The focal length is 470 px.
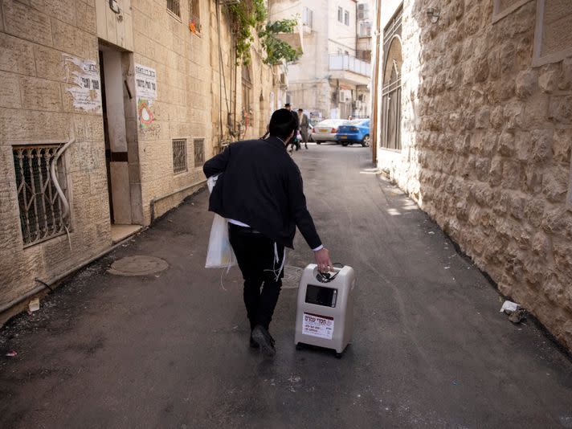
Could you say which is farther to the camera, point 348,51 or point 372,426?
point 348,51

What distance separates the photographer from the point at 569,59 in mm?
3596

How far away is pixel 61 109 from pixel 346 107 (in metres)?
41.4

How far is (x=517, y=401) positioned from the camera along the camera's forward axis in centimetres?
308

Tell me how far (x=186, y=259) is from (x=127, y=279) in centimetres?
98

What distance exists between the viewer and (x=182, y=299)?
4839mm

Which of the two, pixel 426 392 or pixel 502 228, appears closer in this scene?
pixel 426 392

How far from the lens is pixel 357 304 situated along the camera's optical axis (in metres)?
4.70

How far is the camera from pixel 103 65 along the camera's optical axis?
6.66m

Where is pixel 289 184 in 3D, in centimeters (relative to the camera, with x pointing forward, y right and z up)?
(336, 3, 22)

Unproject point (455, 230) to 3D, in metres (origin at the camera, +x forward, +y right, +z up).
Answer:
(6.26, 2.27, -0.21)

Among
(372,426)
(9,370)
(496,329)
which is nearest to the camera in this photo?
(372,426)

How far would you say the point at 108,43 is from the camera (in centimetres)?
608

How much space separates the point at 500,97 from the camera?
15.9ft

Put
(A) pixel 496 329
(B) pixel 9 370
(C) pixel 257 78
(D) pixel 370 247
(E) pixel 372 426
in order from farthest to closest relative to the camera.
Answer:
(C) pixel 257 78, (D) pixel 370 247, (A) pixel 496 329, (B) pixel 9 370, (E) pixel 372 426

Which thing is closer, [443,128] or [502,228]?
[502,228]

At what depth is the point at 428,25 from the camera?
25.6ft

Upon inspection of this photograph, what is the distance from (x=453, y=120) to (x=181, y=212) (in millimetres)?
4773

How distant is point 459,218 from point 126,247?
175 inches

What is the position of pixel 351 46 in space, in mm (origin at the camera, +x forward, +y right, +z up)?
(44474, 6225, 15983)

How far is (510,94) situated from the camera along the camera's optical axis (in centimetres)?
461

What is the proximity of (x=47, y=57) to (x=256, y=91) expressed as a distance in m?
13.3

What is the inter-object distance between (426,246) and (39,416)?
5.00 meters
